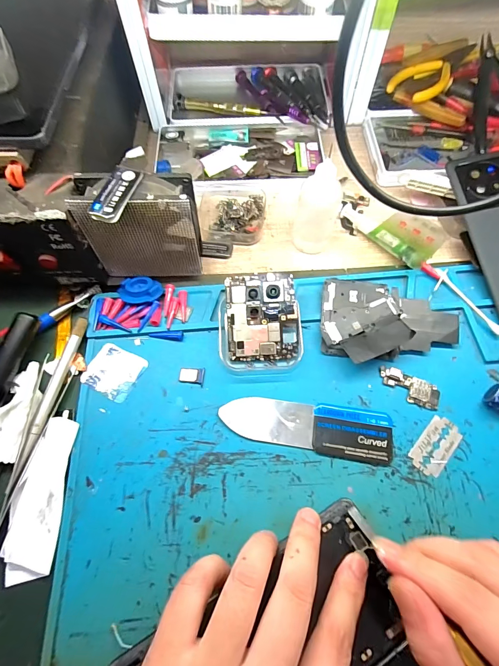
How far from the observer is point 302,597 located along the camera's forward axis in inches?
6.01

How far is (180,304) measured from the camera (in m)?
0.272

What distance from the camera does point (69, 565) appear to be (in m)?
0.201

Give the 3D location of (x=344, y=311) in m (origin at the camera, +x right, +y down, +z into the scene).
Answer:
(0.076, -0.017, 0.264)

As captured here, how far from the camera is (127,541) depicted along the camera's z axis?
206 millimetres

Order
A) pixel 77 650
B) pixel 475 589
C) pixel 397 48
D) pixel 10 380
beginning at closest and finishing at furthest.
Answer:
1. pixel 475 589
2. pixel 77 650
3. pixel 10 380
4. pixel 397 48

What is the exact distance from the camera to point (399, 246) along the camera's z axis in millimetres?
282

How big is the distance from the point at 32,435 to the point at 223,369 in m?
0.140

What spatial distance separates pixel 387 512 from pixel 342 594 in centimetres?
5.8

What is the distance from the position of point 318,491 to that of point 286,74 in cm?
45.7

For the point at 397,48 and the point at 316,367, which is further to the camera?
the point at 397,48

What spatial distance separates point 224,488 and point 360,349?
136 millimetres

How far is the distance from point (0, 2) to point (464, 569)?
507mm

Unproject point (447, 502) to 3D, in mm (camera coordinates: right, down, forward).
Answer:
(129, 110, 213)

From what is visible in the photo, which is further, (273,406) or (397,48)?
(397,48)

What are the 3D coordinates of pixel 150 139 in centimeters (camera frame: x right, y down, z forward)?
(-11.0, -21.6, 36.6)

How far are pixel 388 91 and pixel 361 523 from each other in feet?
1.360

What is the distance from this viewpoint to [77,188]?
22.3 centimetres

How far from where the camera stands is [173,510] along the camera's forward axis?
21.3cm

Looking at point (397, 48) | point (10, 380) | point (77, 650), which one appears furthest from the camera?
point (397, 48)

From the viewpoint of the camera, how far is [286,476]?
0.723 ft

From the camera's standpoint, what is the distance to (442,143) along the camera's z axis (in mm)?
361
